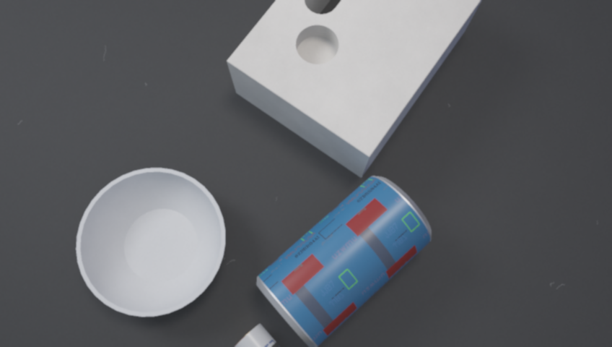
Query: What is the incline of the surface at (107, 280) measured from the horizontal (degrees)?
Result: 55°.
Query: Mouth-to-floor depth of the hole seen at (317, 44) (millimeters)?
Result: 18 millimetres.
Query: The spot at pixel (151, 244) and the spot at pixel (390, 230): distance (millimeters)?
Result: 193 millimetres.
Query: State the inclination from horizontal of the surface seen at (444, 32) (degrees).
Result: 0°.
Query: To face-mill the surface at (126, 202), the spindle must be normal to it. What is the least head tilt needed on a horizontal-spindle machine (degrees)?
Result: 41°.
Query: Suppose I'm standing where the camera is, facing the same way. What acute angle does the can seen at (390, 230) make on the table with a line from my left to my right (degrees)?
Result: 42°.
